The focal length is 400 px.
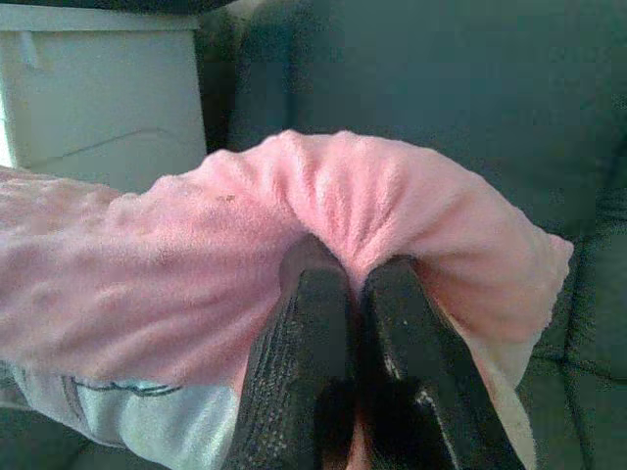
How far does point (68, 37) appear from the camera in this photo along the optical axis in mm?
501

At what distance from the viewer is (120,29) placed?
0.577 meters

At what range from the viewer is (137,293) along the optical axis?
0.108m

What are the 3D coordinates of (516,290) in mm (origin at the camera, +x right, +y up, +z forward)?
(53, -16, 105)

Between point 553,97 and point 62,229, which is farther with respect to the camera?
point 553,97

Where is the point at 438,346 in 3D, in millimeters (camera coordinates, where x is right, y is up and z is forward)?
(20, -18, 63)

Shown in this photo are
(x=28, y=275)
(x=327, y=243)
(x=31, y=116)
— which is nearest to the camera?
(x=327, y=243)

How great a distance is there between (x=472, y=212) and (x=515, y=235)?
15 millimetres

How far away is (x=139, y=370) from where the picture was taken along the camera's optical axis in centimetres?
10.8

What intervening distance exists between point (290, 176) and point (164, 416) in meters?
0.073

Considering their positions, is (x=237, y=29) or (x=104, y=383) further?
(x=237, y=29)

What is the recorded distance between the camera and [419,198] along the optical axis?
95 millimetres

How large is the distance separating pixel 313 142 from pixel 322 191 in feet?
0.075

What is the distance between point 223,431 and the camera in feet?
0.335

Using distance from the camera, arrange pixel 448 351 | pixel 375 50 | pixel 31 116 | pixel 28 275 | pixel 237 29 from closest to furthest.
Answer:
pixel 448 351, pixel 28 275, pixel 31 116, pixel 375 50, pixel 237 29

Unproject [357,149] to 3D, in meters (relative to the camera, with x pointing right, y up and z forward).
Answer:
(0.011, 0.021, 0.106)

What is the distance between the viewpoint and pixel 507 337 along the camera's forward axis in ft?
0.362

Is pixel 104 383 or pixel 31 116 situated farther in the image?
pixel 31 116

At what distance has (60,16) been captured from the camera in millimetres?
488

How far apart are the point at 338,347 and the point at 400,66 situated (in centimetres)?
55.0

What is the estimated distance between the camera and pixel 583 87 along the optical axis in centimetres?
48.6

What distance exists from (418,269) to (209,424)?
0.067 metres
